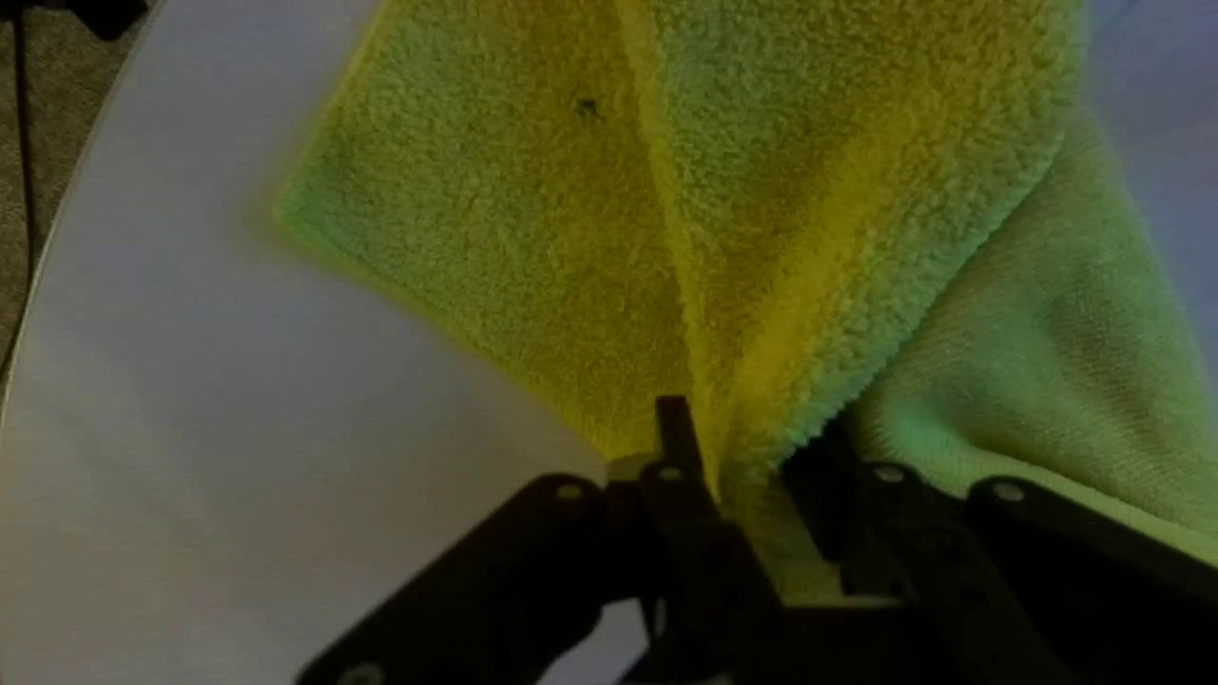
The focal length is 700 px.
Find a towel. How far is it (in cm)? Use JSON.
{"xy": [758, 205], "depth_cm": 16.3}
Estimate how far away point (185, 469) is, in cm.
25.8
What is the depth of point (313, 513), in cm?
25.5
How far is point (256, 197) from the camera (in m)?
0.20
